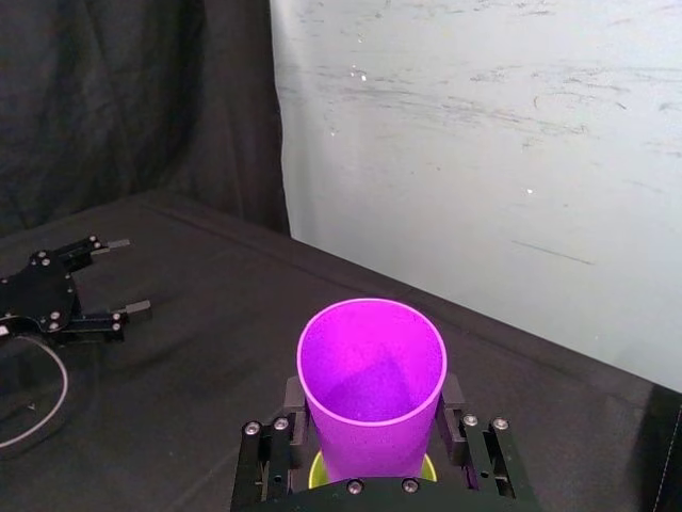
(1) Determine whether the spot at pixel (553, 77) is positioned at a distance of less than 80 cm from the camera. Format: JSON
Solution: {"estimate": true}
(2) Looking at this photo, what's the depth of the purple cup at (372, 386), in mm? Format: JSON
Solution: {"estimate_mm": 199}
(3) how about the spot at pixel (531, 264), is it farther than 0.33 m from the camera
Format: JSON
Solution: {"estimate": true}
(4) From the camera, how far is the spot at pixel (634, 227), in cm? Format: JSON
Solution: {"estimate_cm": 55.1}
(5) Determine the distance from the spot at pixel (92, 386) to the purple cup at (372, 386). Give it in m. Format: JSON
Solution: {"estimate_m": 0.321}
